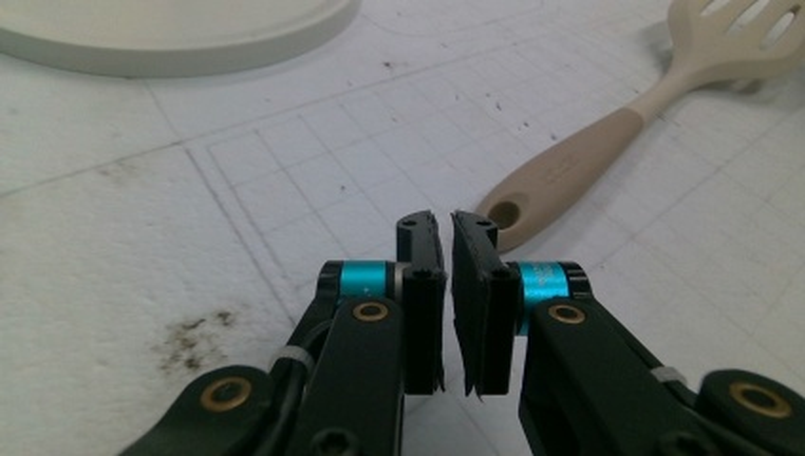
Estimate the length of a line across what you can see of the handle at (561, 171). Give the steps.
True span ~ 2.2 cm
Opposite edges: (545, 151), (580, 194)
Span in pixels = sqrt((580 - 545)**2 + (194 - 151)**2) = 55 px
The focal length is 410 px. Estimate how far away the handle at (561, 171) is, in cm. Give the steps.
Depth = focal length * true span / span in pixels = 410 * 2.2 / 55 = 16.4 cm
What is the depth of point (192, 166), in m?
0.150
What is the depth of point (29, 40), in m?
0.167
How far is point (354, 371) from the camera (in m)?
0.057
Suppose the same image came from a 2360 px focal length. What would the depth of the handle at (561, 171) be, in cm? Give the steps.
Depth = focal length * true span / span in pixels = 2360 * 2.2 / 55 = 94.4 cm
